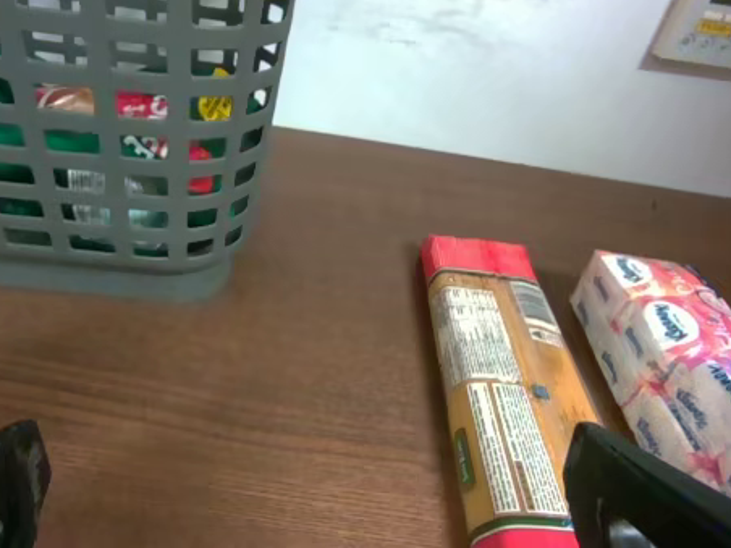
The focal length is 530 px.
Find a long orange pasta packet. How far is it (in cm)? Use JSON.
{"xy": [497, 388], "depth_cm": 28.3}
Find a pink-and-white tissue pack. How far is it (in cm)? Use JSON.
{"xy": [701, 388], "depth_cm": 27.5}
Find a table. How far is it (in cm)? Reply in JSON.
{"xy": [298, 484], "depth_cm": 25.9}
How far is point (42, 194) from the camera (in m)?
0.276
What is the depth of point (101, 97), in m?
0.242
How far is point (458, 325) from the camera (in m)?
0.325
